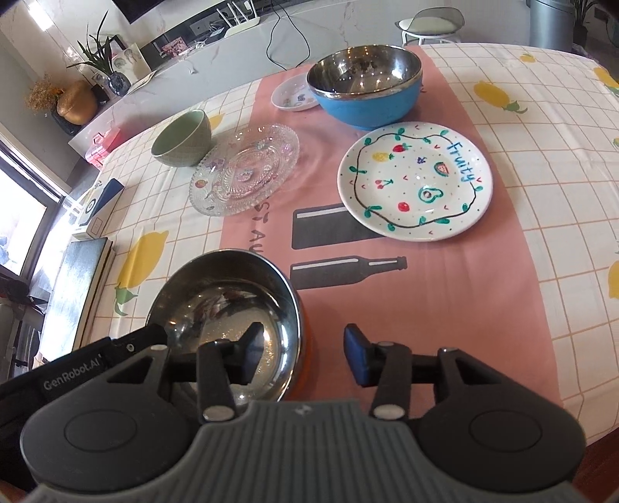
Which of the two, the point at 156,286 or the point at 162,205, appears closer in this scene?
the point at 156,286

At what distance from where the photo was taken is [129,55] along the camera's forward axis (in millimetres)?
1196

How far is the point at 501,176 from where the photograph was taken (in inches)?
8.56

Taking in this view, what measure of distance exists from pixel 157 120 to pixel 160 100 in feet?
0.510

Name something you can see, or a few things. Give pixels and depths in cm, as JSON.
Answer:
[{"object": "steel bowl", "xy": [228, 306], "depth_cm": 18.6}]

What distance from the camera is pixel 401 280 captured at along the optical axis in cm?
21.1

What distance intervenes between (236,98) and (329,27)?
3.300 feet

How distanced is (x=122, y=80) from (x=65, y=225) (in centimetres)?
106.9

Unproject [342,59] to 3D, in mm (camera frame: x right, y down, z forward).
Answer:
(44, -233, 276)

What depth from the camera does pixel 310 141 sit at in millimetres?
316

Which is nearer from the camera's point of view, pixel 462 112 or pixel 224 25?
pixel 462 112

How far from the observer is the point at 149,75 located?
1265 mm

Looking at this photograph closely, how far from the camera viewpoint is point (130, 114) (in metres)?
1.406

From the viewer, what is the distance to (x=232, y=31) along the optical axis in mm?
1071

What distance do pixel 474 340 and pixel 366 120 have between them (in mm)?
223

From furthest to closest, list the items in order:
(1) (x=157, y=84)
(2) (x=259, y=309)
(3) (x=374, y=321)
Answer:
1. (1) (x=157, y=84)
2. (3) (x=374, y=321)
3. (2) (x=259, y=309)

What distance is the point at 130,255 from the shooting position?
1.114 feet

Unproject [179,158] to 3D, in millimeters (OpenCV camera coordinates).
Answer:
(-165, -135, 341)
